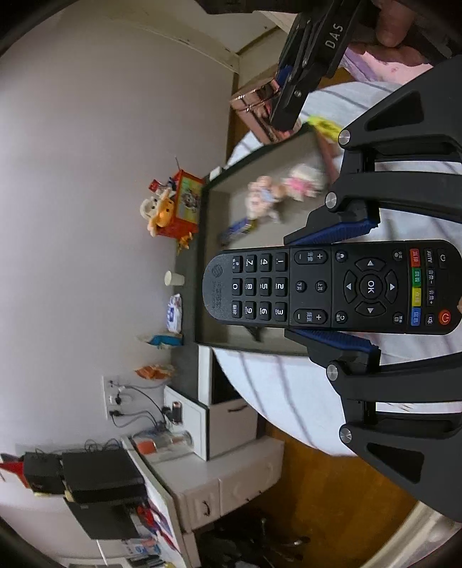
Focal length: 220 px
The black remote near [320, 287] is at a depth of 9.8 cm.
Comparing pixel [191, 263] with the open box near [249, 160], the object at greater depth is pixel [191, 263].
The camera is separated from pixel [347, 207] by 7.2 cm.
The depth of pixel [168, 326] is 113.3 cm.
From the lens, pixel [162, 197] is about 91.7 cm away.
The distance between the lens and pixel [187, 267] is 110.4 cm.
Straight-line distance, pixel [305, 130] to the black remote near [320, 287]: 24.5 cm.
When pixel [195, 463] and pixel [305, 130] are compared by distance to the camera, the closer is pixel [305, 130].
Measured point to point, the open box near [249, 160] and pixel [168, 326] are 100.2 cm apart.
